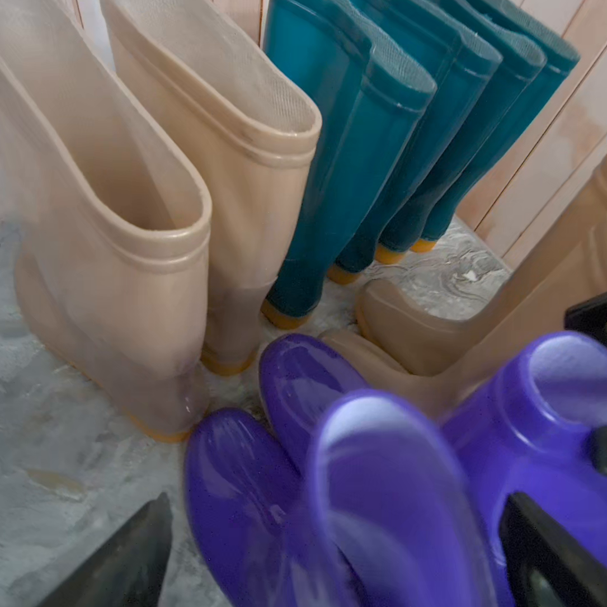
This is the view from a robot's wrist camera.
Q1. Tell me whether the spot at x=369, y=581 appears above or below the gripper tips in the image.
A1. Below.

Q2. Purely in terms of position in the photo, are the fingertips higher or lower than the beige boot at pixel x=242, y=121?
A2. Lower.

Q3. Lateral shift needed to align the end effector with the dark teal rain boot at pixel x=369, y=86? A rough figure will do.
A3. Right: 2cm.

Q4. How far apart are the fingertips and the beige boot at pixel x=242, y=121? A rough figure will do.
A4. 14cm.

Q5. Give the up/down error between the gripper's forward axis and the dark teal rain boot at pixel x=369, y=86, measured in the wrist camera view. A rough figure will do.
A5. Up: 9cm.

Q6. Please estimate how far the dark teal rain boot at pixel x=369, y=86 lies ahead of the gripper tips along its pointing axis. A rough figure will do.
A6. 20cm.

